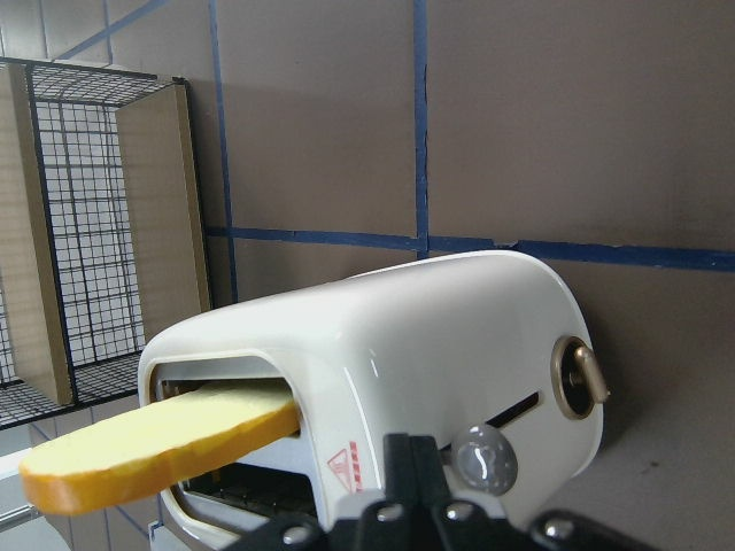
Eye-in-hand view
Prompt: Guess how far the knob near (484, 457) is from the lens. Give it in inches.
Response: 6.9 inches

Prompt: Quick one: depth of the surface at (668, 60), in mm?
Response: 248 millimetres

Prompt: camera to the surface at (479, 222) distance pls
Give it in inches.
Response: 13.0 inches

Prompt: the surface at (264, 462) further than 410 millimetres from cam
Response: No

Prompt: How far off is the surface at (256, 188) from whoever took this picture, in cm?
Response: 48.8 centimetres

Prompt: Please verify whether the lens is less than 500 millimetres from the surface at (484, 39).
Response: Yes

